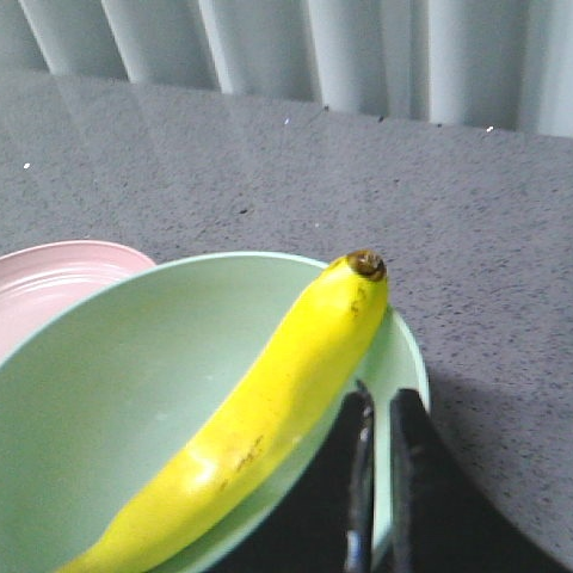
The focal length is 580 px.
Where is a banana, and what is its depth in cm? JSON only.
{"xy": [302, 369], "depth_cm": 25.7}
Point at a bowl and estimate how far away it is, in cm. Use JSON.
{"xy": [96, 400], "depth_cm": 29.4}
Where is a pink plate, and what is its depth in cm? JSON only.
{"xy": [35, 283], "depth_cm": 44.0}
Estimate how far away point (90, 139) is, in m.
0.635
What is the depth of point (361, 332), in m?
0.255
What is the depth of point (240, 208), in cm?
51.0
